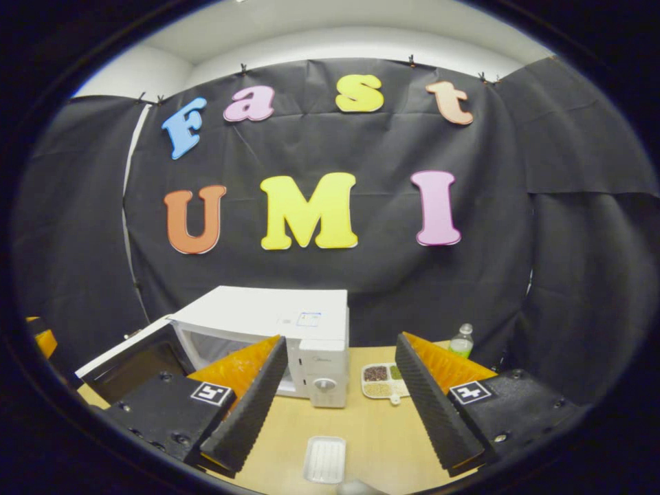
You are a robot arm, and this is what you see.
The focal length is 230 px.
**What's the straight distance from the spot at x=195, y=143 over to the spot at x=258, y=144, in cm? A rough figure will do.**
It's about 32 cm.

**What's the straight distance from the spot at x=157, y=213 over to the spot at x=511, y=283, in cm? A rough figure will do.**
It's about 165 cm.

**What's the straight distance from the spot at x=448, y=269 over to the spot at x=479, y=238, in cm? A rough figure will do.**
It's about 19 cm.

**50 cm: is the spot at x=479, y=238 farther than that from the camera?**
Yes

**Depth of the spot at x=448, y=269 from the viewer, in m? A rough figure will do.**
About 0.73 m from the camera.

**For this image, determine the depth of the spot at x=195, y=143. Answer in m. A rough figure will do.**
It's about 0.73 m away.

